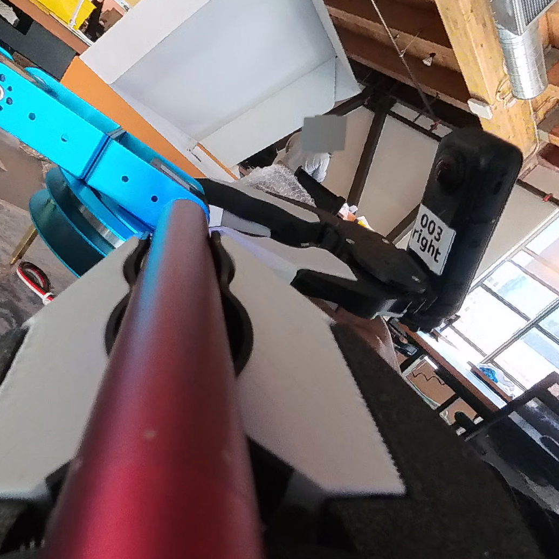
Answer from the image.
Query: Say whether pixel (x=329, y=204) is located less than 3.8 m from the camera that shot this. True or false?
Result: true
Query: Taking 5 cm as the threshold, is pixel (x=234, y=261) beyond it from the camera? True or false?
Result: true
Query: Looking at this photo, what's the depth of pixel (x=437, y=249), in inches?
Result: Looks like 11.2 in.
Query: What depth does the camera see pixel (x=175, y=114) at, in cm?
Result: That's 73.1 cm.
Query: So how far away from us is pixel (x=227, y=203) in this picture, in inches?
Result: 10.8 in.
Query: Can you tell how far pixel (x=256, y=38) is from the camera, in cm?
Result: The depth is 65.1 cm.
